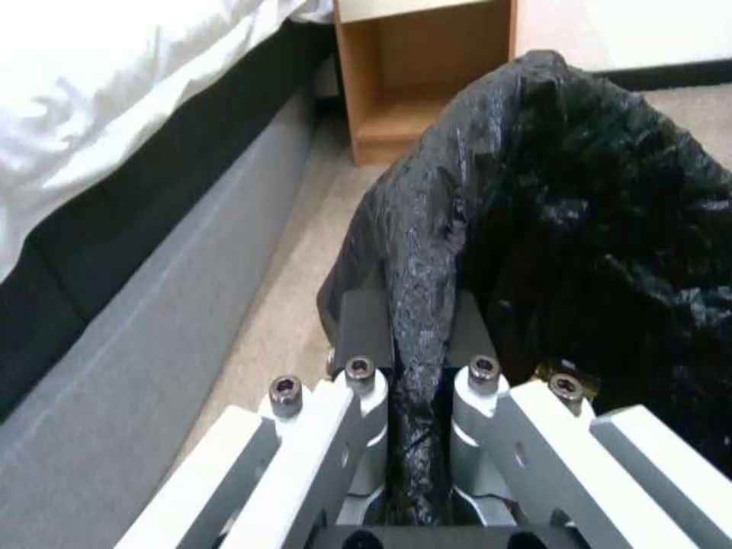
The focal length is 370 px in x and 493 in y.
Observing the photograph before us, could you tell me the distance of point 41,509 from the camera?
377 mm

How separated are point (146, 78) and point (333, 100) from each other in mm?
937

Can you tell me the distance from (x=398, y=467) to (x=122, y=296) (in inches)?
18.93

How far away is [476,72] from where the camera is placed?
1109 millimetres

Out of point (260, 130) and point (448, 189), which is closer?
point (448, 189)

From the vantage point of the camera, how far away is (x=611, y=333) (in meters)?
0.202

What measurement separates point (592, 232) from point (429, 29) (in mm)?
1051

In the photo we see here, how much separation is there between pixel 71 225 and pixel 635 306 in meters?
0.499

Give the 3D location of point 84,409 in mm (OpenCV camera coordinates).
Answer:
(-315, 110, 408)

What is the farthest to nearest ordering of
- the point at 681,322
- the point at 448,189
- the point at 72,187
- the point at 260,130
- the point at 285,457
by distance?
the point at 260,130 > the point at 72,187 > the point at 681,322 > the point at 448,189 > the point at 285,457

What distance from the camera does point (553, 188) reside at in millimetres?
174

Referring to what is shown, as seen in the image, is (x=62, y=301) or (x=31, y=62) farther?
(x=62, y=301)

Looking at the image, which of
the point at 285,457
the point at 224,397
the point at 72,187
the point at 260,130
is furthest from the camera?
the point at 260,130

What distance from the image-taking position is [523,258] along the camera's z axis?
0.189 m

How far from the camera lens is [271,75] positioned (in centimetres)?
76.1

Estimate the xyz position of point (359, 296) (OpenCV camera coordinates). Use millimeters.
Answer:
(-3, 5, 133)

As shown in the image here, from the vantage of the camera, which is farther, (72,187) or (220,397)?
(220,397)

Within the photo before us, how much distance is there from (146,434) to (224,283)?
21.1 cm

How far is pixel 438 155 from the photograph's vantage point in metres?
0.133

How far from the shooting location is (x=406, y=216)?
0.414 feet

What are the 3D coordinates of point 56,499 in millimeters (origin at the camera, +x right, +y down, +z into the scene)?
(-327, 175, 387)

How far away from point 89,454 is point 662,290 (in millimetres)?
536

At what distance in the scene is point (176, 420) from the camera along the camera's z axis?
52.7cm
